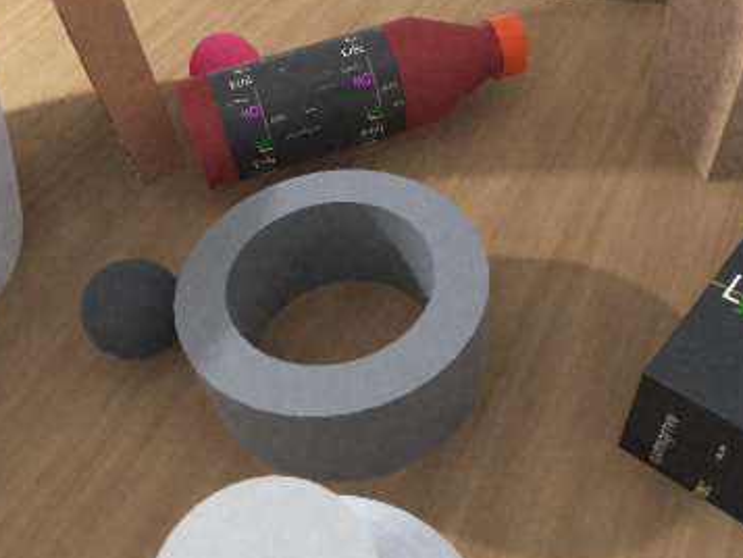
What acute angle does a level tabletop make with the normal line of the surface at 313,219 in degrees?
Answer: 0
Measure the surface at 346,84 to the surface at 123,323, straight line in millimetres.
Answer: 149
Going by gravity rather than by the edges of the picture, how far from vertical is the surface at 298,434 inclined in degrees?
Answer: 0
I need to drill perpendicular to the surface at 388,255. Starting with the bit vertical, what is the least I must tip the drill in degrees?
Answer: 90
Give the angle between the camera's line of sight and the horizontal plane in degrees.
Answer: 50
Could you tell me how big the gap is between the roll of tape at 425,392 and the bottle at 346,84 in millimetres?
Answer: 48
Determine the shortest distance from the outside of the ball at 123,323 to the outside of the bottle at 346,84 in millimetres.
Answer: 57
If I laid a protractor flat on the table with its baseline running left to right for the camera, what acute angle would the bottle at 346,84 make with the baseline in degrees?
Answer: 18
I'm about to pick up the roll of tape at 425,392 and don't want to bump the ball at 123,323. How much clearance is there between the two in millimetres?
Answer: 8
